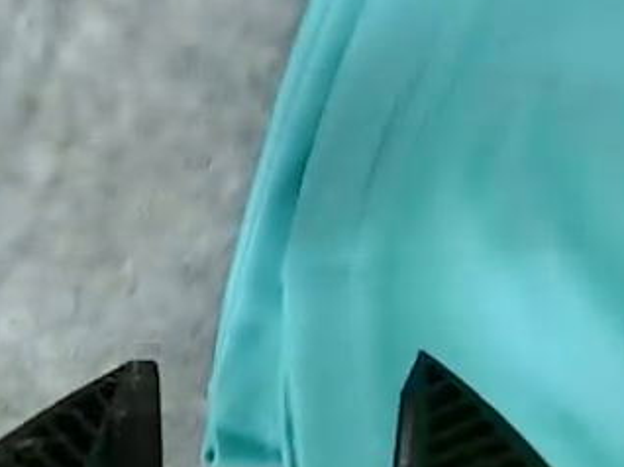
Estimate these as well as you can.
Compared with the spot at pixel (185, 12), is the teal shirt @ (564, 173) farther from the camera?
yes
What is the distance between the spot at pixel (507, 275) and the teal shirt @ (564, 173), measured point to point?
2.3 centimetres
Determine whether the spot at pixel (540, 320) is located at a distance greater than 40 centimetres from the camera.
no
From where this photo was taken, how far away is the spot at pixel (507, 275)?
17.4 centimetres
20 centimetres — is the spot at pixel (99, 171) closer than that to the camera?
yes
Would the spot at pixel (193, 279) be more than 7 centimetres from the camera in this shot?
yes
